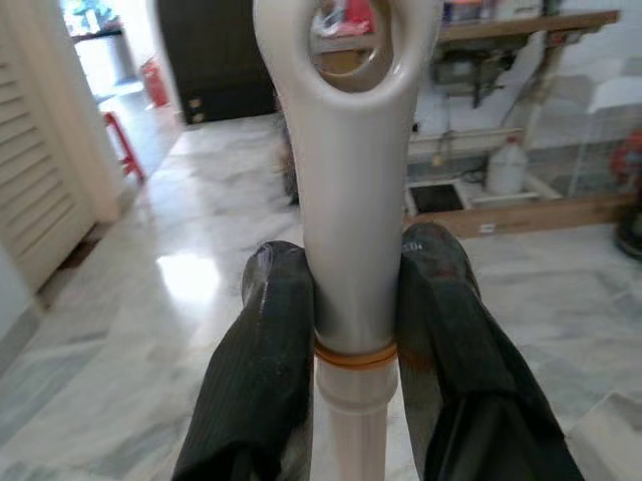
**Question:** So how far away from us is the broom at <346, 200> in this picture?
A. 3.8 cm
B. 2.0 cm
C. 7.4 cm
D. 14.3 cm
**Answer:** C

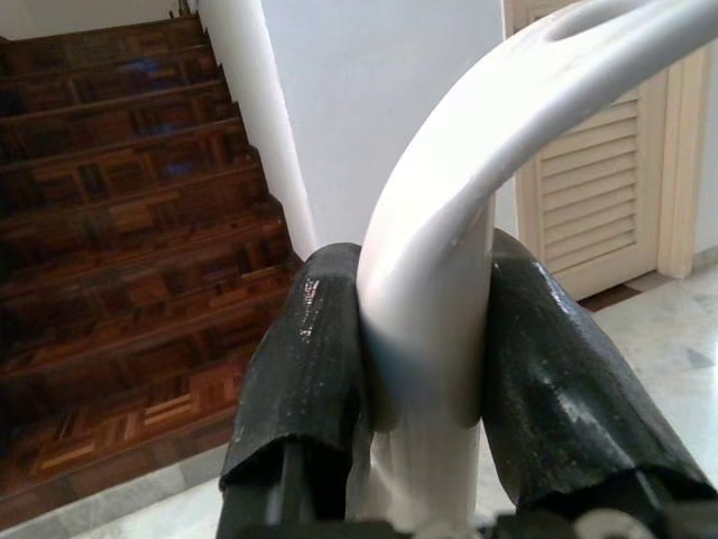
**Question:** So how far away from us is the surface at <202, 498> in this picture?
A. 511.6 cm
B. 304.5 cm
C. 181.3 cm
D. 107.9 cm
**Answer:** D

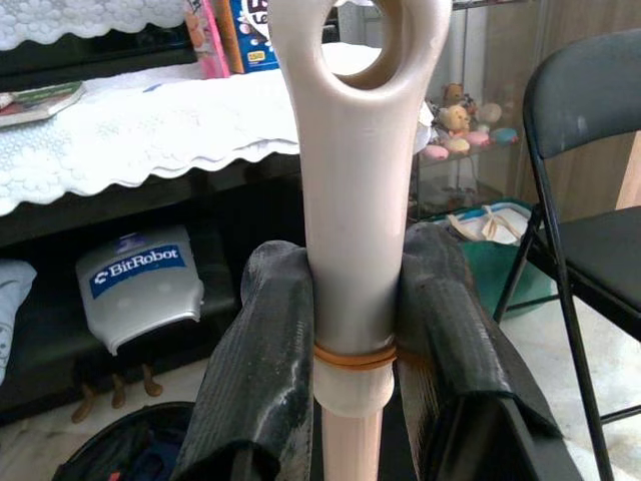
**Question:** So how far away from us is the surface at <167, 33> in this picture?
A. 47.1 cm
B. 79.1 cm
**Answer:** B

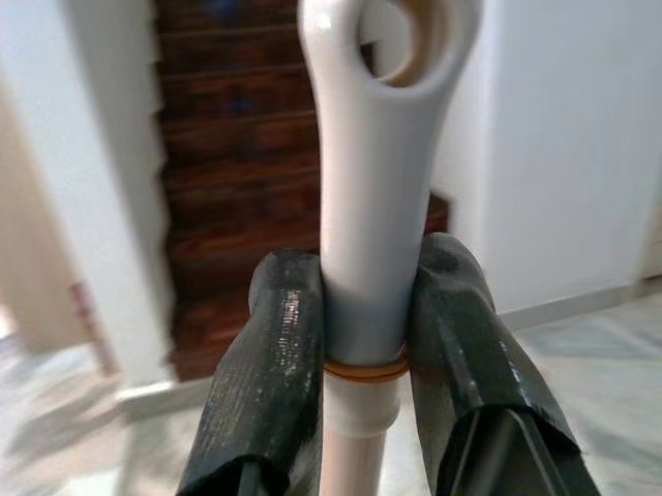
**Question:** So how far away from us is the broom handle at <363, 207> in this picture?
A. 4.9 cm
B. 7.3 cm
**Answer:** B

